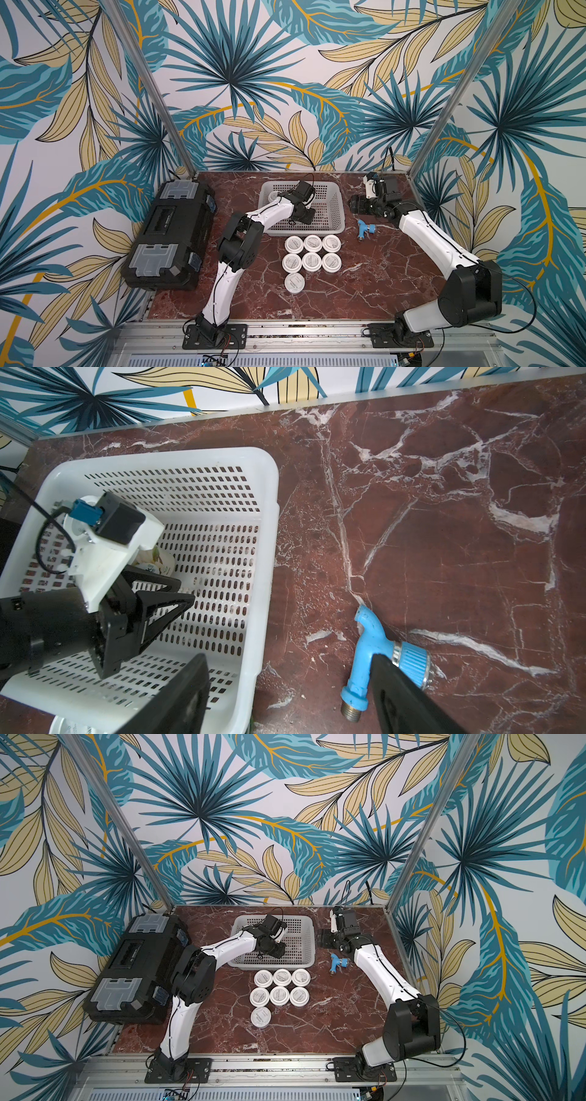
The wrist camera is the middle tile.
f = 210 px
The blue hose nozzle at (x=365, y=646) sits 22.5 cm from the camera.
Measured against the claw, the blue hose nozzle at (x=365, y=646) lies right.
